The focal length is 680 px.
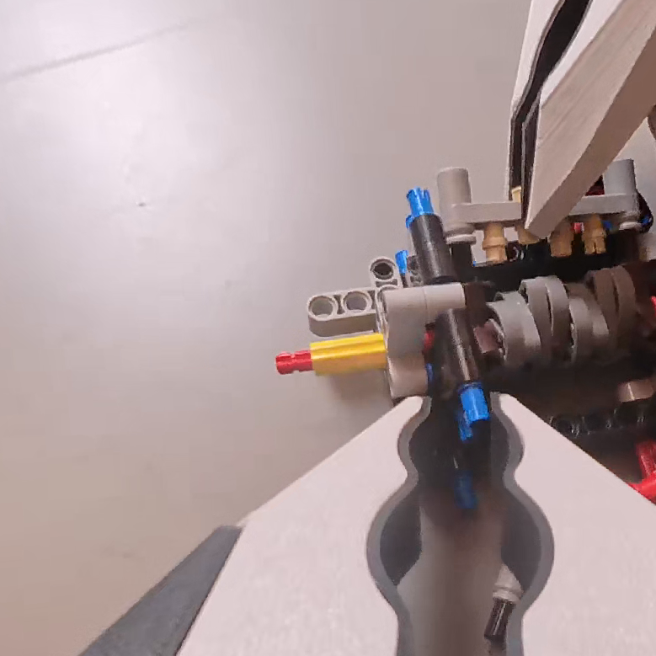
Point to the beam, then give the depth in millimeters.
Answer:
[482, 210], 153 millimeters

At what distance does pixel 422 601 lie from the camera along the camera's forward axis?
14.4 cm

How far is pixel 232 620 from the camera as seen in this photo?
3.13 inches

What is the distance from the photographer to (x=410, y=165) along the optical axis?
20.9 centimetres

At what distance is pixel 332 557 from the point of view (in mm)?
87

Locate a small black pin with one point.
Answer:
(500, 615)

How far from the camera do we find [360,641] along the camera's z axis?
73mm

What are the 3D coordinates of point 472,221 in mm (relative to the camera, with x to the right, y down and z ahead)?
(33, -22, 153)

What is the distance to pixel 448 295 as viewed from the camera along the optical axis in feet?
0.467

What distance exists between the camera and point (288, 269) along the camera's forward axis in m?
0.191

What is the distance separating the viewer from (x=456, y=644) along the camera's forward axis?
13.8cm

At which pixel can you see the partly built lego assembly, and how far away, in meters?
(566, 330), 0.144 meters
